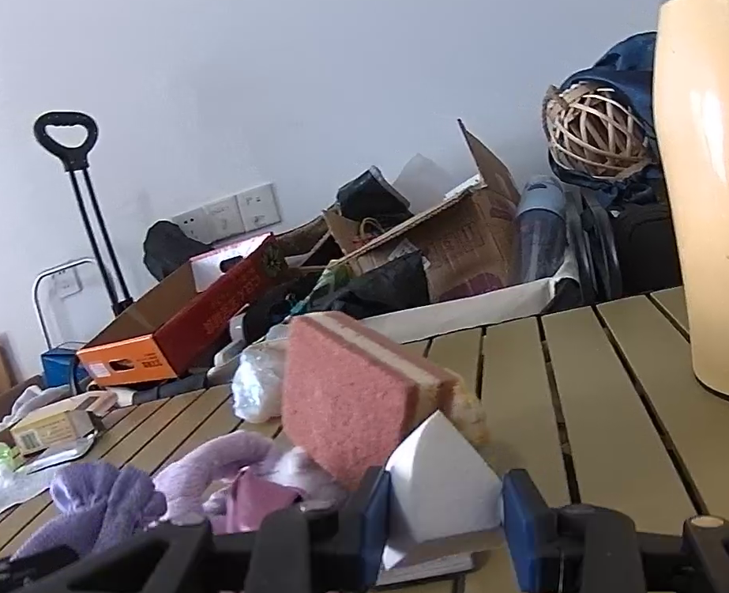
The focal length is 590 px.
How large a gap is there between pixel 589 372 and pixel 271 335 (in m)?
0.46

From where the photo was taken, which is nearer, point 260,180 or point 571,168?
point 571,168

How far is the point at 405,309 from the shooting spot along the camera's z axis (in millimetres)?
697

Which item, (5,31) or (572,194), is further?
(5,31)

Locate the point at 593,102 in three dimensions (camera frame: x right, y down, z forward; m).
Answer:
(0.389, -0.347, 0.933)

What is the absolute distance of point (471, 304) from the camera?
2.210 feet

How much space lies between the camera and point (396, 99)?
1166mm

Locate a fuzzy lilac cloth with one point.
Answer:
(225, 462)

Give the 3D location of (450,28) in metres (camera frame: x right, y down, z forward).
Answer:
(0.160, -0.554, 1.110)

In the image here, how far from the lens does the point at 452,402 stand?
262mm

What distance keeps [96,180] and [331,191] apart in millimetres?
624

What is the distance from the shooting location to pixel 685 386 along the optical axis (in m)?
0.35

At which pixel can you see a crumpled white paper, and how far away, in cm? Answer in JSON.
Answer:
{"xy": [442, 481], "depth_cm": 13.0}

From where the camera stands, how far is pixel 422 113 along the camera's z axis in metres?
1.16

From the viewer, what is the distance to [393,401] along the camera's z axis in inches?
9.98

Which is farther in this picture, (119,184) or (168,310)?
(119,184)

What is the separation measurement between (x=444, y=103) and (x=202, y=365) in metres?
0.70

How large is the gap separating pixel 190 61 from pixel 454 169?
661 millimetres

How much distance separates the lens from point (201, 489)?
322 mm
